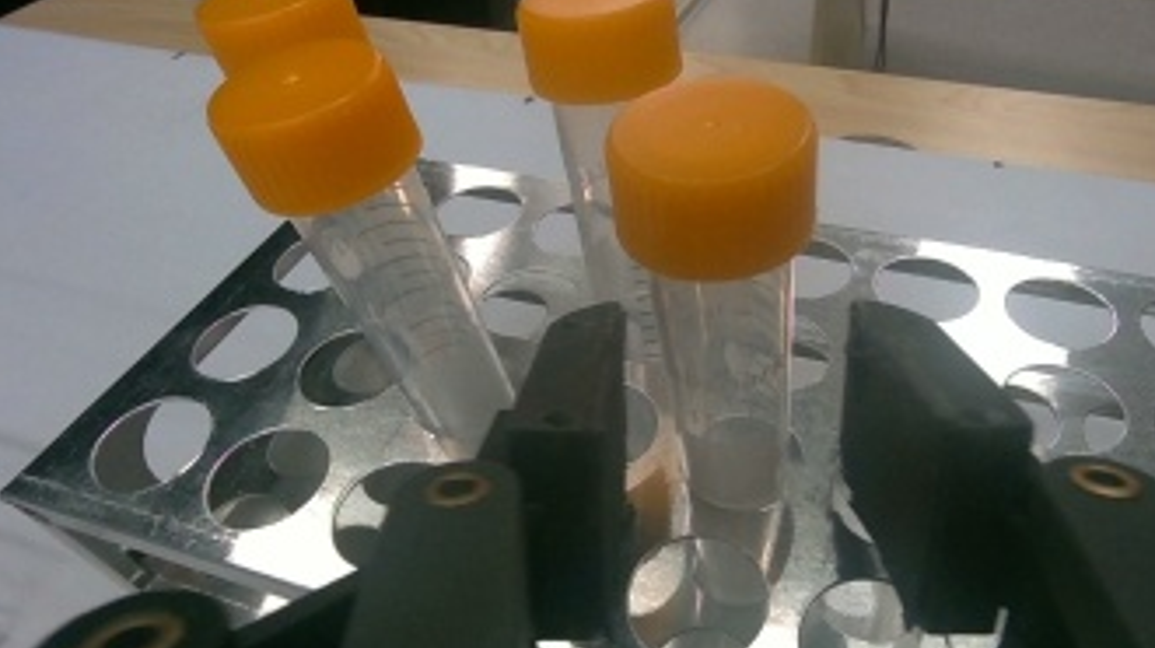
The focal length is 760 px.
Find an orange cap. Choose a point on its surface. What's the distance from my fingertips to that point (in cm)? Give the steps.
Where the fingertips would meet: pixel (741, 419), depth ≈ 11.2 cm
Orange cap: pixel (596, 15), depth ≈ 9.5 cm
Forward = object depth − fingertip depth = 9.5 − 11.2 = -1.7 cm
Right of the fingertips ≈ -1.9 cm
Down from the fingertips ≈ -5.2 cm
Distance = √(forward² + right² + down²) = √((-1.7)² + (-1.9)² + (-5.2)²) = 5.8 cm
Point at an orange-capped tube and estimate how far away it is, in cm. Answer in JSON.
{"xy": [278, 8], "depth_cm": 10.2}
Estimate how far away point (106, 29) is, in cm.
45.9
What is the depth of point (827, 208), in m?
0.282
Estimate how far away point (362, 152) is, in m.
0.085
